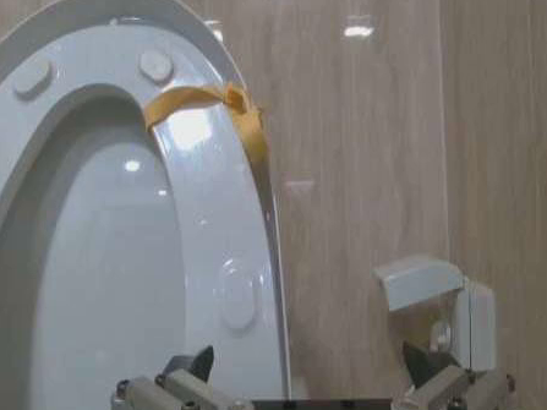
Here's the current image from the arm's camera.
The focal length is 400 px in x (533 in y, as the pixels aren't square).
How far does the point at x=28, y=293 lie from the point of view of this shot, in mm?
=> About 419 mm from the camera.
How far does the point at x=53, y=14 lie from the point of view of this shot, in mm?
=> About 479 mm from the camera.
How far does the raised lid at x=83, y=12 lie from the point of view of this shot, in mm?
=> About 485 mm from the camera.
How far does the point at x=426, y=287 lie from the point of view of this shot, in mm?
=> About 561 mm from the camera.
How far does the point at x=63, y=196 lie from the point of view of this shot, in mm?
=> About 439 mm from the camera.
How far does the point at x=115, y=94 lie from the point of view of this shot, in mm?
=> About 431 mm from the camera.
